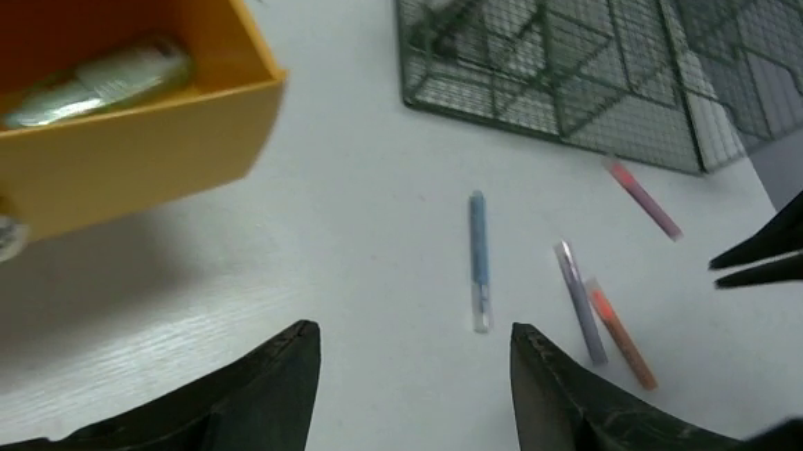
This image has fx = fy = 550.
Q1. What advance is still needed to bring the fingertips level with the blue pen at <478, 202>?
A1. The blue pen at <478, 202>: 255 millimetres.

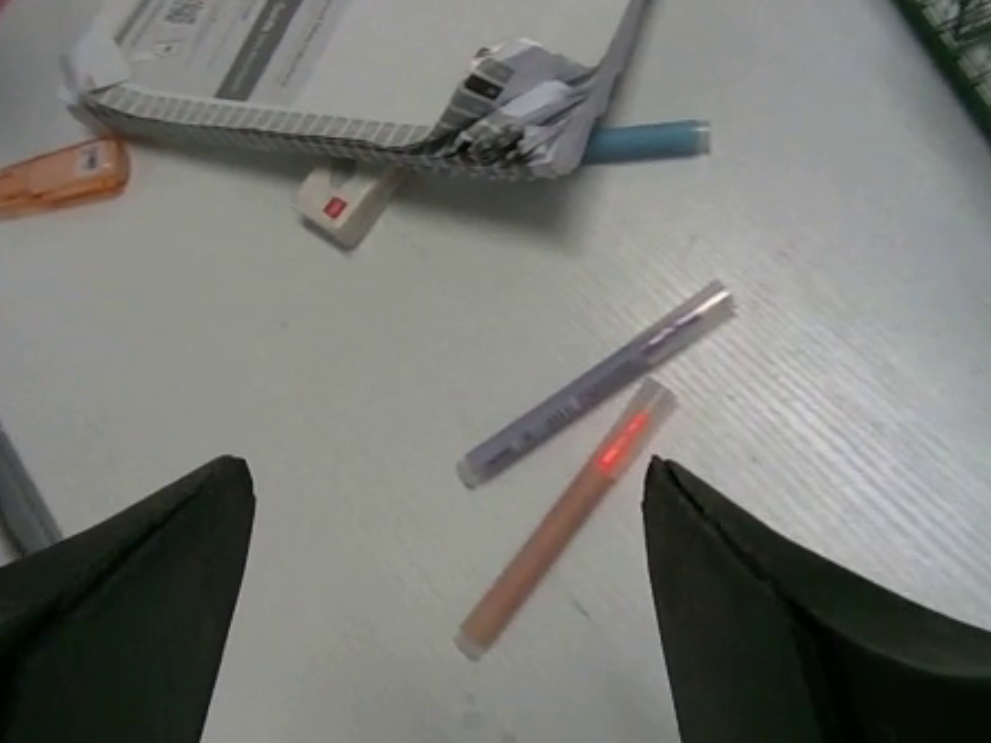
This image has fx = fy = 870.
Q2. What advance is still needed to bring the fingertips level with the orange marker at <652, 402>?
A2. The orange marker at <652, 402>: 113 millimetres.

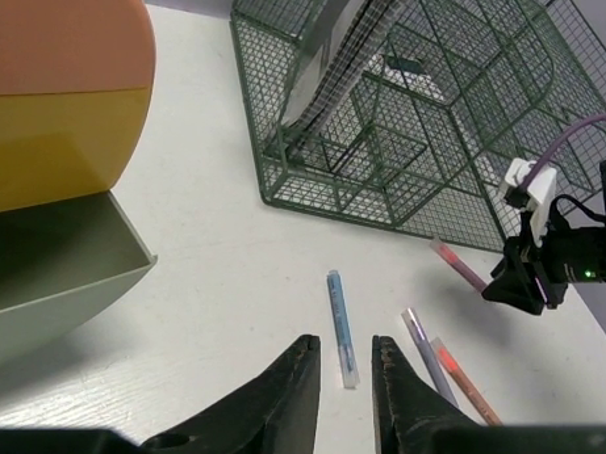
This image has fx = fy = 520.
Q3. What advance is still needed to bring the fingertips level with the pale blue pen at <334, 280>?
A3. The pale blue pen at <334, 280>: 246 millimetres.

